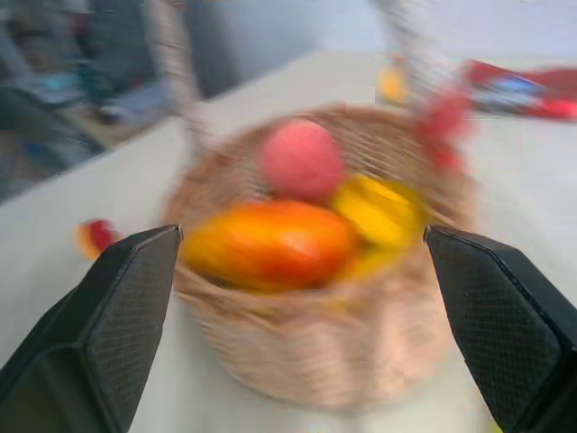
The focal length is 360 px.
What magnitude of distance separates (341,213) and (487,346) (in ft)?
0.580

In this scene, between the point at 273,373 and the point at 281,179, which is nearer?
the point at 273,373

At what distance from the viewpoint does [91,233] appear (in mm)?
354

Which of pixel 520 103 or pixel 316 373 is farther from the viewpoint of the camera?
pixel 520 103

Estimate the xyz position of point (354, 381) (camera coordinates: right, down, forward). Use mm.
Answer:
(36, 82, 175)

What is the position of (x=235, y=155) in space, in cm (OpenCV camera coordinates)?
(-3.7, -4.7, 28.0)

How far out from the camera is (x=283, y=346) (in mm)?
158

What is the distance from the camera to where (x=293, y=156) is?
25.6cm

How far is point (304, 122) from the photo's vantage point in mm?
268

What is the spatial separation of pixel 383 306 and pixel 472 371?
2.41 inches

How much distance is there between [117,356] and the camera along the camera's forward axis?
64 mm

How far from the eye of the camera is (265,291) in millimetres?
198

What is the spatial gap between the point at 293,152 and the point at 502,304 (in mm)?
201

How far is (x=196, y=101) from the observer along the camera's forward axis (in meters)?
0.243

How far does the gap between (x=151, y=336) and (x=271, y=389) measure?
13.8cm

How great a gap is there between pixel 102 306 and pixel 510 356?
0.074 meters

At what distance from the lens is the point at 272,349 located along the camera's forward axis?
0.163 m

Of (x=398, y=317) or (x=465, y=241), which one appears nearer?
(x=465, y=241)

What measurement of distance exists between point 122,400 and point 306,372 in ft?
0.392

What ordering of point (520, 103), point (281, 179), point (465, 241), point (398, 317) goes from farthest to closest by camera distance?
point (520, 103) > point (281, 179) > point (398, 317) > point (465, 241)

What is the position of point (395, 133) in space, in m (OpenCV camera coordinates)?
(0.085, -0.063, 0.269)

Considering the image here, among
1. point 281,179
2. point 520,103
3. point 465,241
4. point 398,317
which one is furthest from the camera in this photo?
point 520,103

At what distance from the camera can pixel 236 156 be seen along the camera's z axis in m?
0.281
